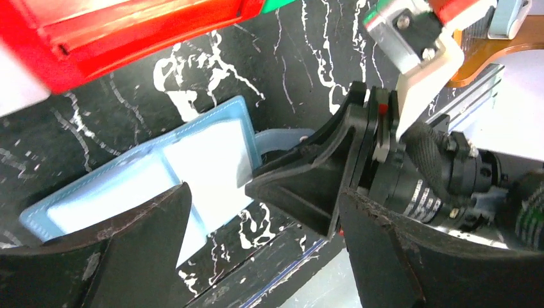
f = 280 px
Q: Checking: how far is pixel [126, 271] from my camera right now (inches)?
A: 3.3in
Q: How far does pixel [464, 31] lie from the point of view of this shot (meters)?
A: 0.368m
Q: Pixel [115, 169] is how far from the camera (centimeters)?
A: 18.0cm
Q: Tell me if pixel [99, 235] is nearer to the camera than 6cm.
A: No
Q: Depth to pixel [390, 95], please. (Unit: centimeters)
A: 17.9cm
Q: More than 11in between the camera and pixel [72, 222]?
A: No
